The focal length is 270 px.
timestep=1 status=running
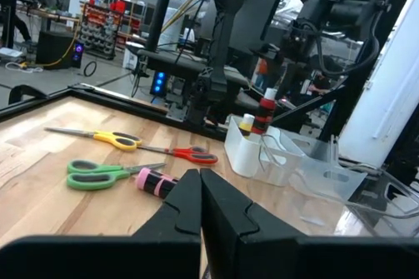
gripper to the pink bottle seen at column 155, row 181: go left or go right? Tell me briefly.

Left, judging by the image.

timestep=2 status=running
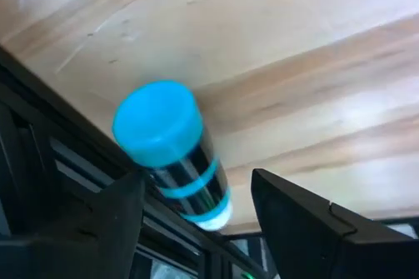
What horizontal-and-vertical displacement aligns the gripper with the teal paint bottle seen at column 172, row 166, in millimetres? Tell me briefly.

Adjust 11mm to the left and 12mm up.

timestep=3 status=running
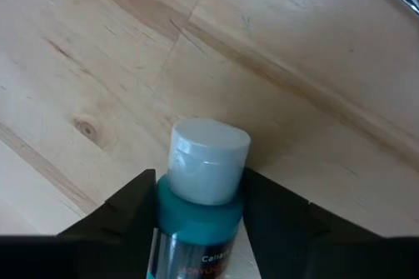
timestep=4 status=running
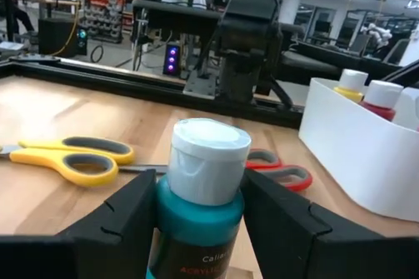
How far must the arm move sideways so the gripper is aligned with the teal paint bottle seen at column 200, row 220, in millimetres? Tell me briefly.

It's 2mm to the left.

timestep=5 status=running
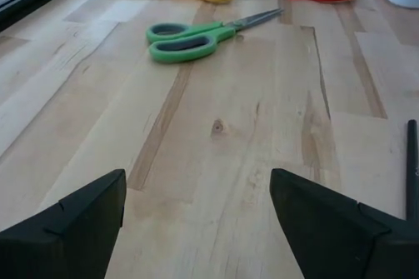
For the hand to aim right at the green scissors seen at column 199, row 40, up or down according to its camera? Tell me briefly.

I'd say up.

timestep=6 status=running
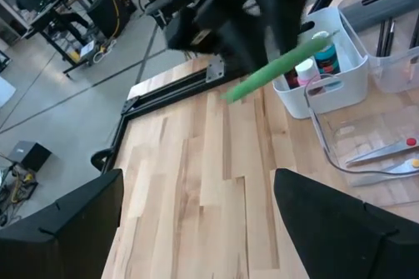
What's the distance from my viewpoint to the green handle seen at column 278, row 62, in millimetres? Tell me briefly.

About 172mm from the camera.

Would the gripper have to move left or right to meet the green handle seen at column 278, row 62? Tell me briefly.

Looks like right.

